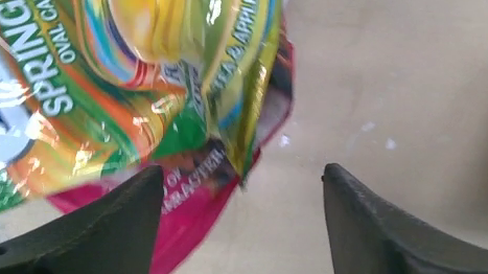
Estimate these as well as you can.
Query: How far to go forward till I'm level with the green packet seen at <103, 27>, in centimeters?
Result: Around 3.7 centimeters to go.
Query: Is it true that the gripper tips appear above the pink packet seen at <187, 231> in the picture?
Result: Yes.
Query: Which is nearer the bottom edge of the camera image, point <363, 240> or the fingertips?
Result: Point <363, 240> is closer to the bottom edge than the fingertips.
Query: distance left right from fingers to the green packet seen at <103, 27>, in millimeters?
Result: 49 millimeters left to line up with the green packet seen at <103, 27>.
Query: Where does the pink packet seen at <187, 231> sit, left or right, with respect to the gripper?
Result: Going by the photo, left.
